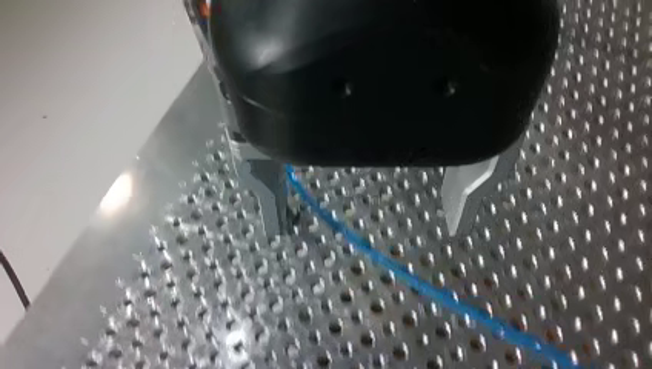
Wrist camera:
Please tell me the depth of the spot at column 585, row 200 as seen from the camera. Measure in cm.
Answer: 31.5 cm
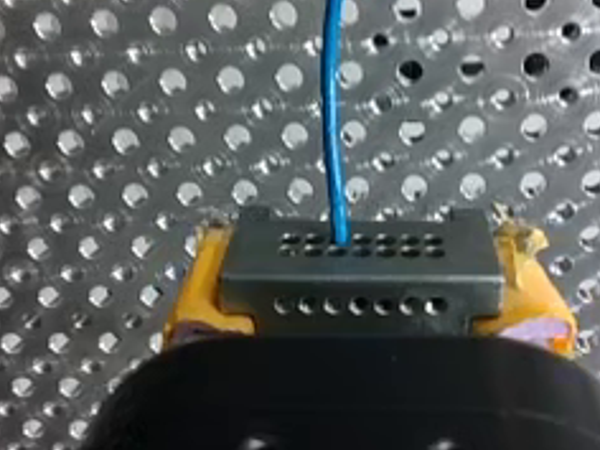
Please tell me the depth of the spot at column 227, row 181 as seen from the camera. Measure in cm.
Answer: 27.3 cm
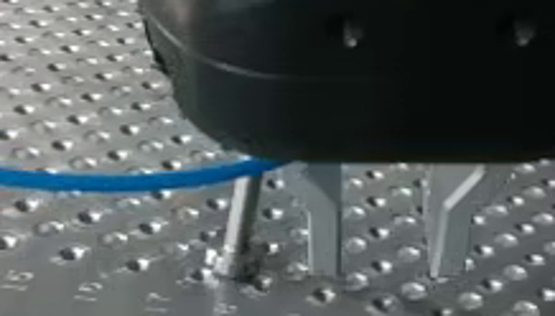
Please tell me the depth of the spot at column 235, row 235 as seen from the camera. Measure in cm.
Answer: 24.4 cm
